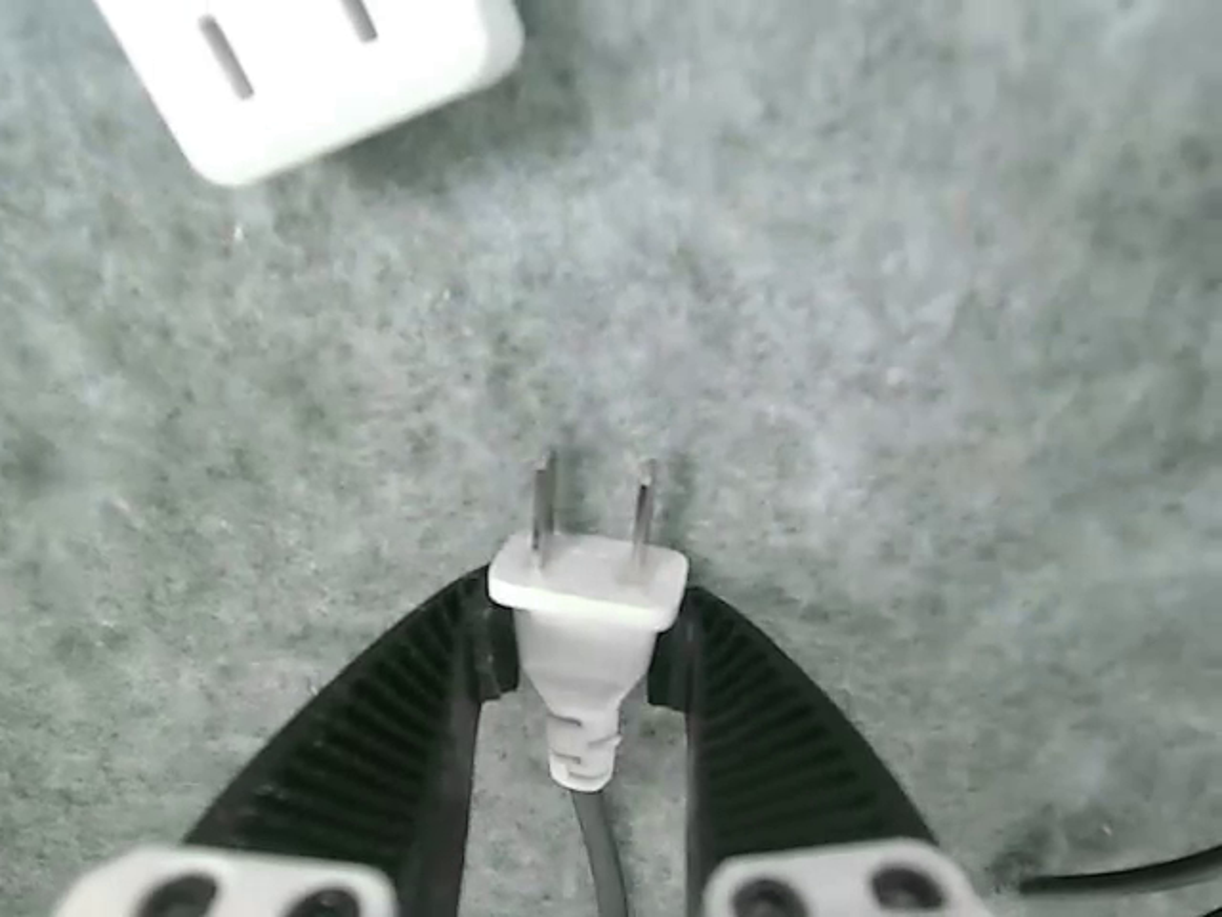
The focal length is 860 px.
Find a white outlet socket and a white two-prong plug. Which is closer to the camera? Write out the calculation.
White outlet socket: pixel (316, 65), depth ≈ 7.4 cm
White two-prong plug: pixel (577, 612), depth ≈ 10.9 cm
Comparison: 7.4 < 10.9
Answer: white outlet socket
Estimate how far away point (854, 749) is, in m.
0.091
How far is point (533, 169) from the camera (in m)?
0.096
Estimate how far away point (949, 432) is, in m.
0.106
